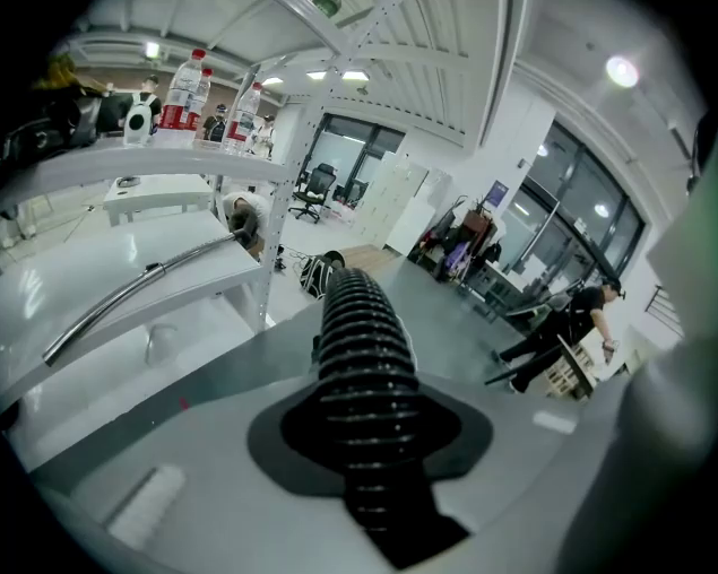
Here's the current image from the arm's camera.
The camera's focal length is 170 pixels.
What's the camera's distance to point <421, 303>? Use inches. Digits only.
73.0
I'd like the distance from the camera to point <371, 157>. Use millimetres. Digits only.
3515
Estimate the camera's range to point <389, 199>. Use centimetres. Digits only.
297.6
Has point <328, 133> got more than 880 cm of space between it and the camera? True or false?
False.
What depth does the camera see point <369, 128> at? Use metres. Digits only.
3.255
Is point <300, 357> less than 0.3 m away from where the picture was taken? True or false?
False.
